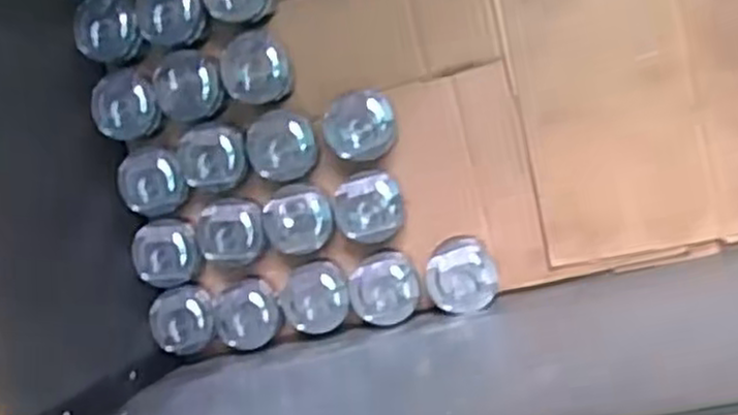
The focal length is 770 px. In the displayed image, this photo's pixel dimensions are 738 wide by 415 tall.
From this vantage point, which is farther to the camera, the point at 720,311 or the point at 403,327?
the point at 403,327

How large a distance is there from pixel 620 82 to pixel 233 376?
1.846ft

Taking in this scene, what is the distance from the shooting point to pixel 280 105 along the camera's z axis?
3.073ft

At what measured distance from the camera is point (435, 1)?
904mm

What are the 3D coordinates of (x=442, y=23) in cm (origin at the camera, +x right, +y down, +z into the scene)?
(8.7, -21.7, 90.7)

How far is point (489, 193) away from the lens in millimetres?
919

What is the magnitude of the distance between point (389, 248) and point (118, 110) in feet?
1.215

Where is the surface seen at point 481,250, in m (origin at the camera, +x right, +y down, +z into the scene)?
(0.130, 0.050, 0.895)

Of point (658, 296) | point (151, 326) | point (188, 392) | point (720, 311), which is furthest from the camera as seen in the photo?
point (151, 326)

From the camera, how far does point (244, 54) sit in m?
0.892

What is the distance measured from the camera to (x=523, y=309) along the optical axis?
865mm

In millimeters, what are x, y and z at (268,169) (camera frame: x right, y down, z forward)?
(-120, -45, 919)

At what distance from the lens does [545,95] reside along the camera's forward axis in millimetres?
896

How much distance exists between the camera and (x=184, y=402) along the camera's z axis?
0.850 m

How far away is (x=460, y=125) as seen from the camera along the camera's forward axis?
91.8 cm

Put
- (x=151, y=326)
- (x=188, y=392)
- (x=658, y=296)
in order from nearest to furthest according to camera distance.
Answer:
(x=658, y=296)
(x=188, y=392)
(x=151, y=326)

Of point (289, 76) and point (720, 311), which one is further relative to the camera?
point (289, 76)

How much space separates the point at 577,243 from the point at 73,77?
645 mm

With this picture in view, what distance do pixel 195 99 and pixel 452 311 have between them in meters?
0.391

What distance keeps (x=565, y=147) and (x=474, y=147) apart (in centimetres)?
10.5

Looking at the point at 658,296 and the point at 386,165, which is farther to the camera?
the point at 386,165

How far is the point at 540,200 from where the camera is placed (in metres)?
0.908

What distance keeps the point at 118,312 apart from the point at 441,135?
1.527ft
